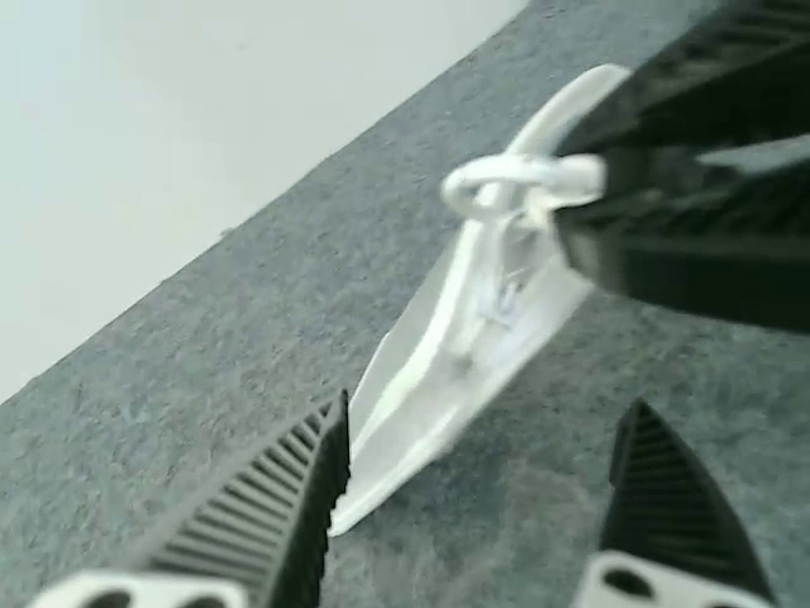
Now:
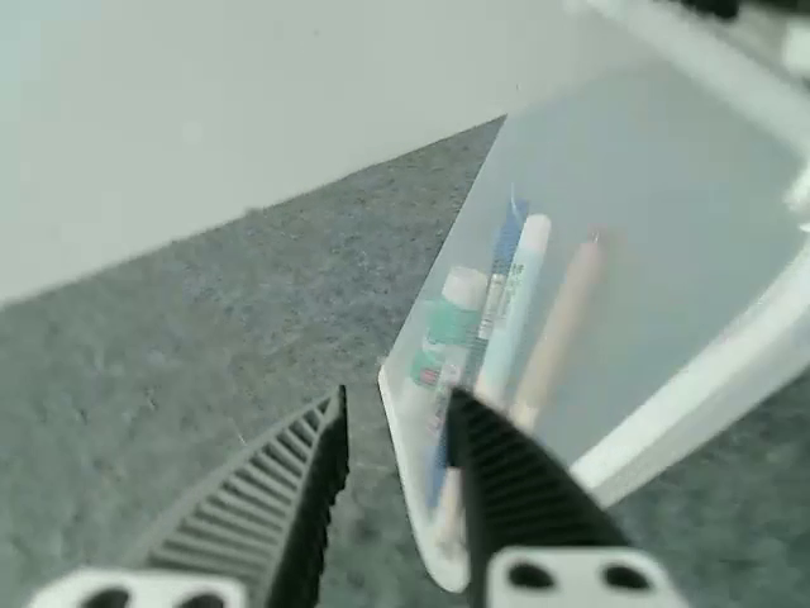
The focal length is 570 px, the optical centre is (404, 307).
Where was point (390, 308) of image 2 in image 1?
[372, 293]
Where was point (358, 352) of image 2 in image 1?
[352, 341]
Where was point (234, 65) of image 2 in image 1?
[169, 102]
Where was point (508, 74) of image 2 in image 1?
[437, 28]
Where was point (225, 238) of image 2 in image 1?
[209, 266]
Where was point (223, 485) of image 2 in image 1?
on the gripper
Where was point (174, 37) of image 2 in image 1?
[105, 94]
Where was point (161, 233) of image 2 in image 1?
[150, 277]
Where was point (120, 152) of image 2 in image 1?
[90, 214]
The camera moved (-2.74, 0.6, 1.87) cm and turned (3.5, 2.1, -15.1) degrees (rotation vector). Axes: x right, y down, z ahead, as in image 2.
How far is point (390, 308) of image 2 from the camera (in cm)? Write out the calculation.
Same point in image 1: (372, 293)
Lens distortion: small
With the camera's turn undone = (372, 293) rotated by (-3.5, -2.1, 15.1) degrees = (351, 317)
Shift in x = 351 - 390 = -39 px
Pixels from centre = 351 - 404 = -53 px
Depth = (focal length * move right - pixels from centre * move ahead) / shift = (570 * (-2.74) - (-53) * 1.87) / (-39) = (-1561.8 - (-99.11)) / (-39) = -1462.69 / (-39) = 37.5 cm
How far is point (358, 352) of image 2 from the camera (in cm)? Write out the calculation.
Same point in image 1: (352, 341)
Lens distortion: small
With the camera's turn undone = (352, 341) rotated by (-3.5, -2.1, 15.1) degrees = (319, 358)
Shift in x = 319 - 358 = -39 px
Pixels from centre = 319 - 404 = -85 px
Depth = (focal length * move right - pixels from centre * move ahead) / shift = (570 * (-2.74) - (-85) * 1.87) / (-39) = (-1561.8 - (-158.95)) / (-39) = -1402.85 / (-39) = 36.0 cm
